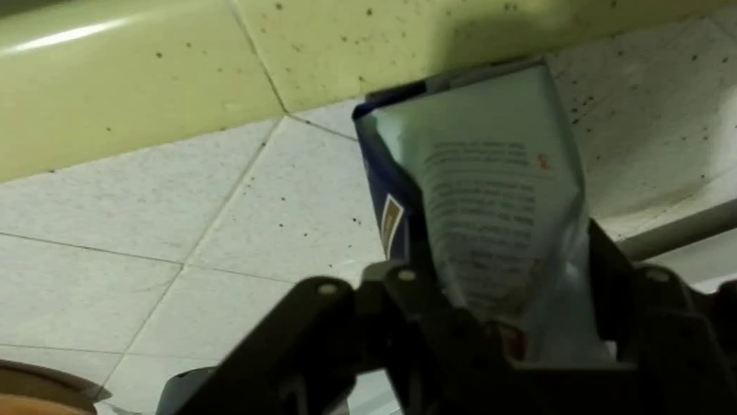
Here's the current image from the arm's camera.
Between the surface at (723, 211) and the surface at (320, 212), the one lying at greater depth is the surface at (723, 211).
As the crow flies, the surface at (320, 212) to the surface at (422, 322) is 0.150 m.
Comparing the surface at (422, 322) with the surface at (51, 95), the object at greater depth is the surface at (51, 95).
From the lens, the surface at (465, 125) is about 0.157 m away.
The estimated distance from the surface at (42, 208) to the surface at (723, 211) is 0.344 m.
Measured from the camera, the surface at (156, 41) is 0.156 m away.
